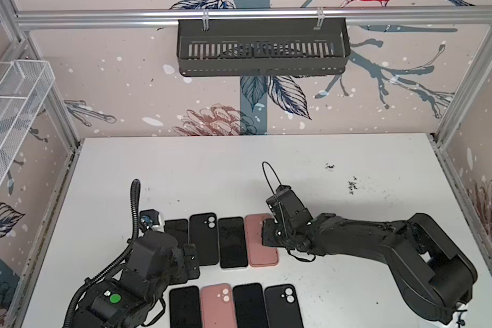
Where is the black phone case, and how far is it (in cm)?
(286, 322), 86.3 cm
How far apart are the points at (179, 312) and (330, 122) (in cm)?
74.7
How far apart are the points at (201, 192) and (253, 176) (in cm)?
16.6
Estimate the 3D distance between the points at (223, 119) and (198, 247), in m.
0.456
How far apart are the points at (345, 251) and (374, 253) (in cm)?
7.7
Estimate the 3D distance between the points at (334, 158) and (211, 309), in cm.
60.3
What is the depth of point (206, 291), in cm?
91.4
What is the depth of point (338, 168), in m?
1.180
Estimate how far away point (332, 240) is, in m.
0.694
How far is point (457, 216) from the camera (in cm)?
107.2
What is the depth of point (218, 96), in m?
1.183
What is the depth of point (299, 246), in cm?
74.9
